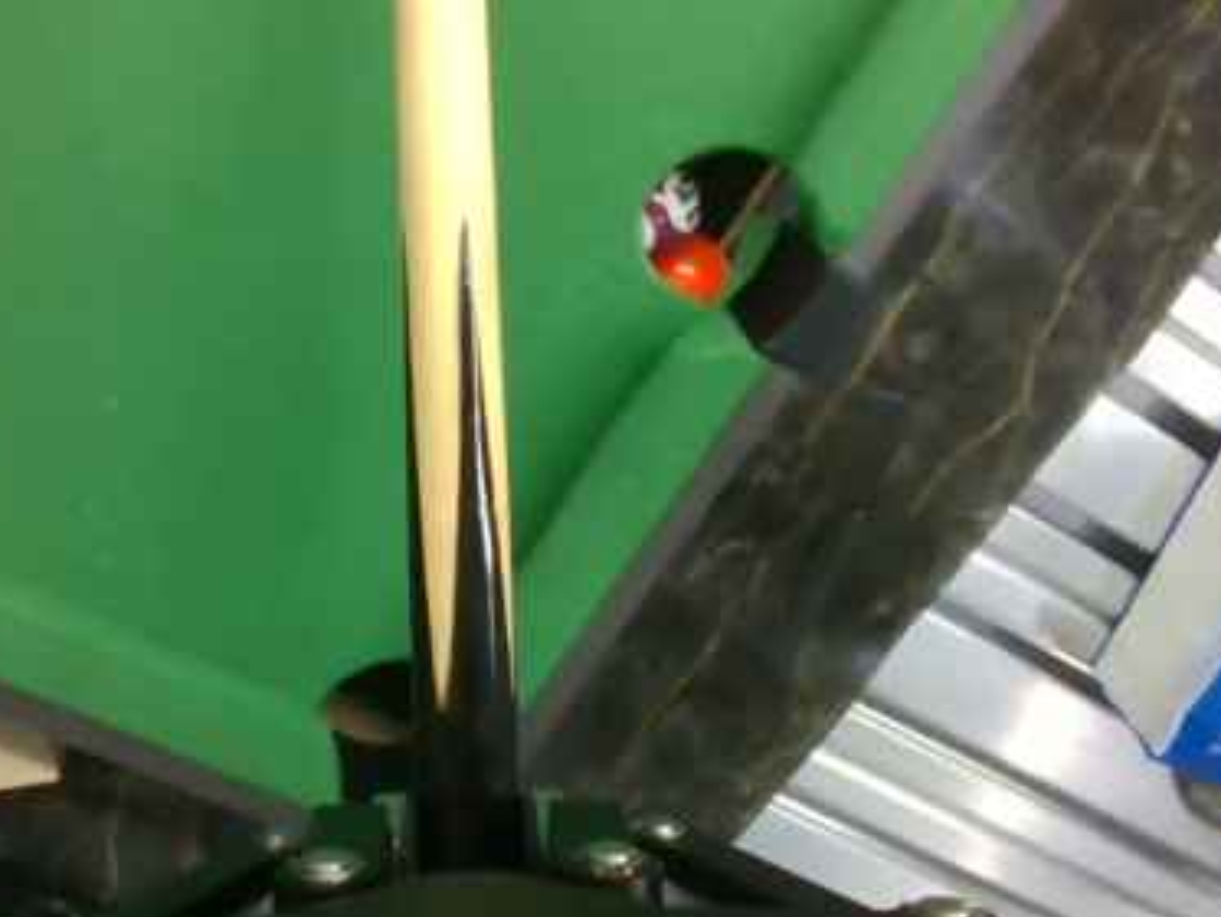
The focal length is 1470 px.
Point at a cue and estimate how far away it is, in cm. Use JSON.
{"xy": [466, 807], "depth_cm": 15.9}
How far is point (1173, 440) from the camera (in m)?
0.42
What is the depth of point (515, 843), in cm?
16.0
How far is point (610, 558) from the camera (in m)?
0.33
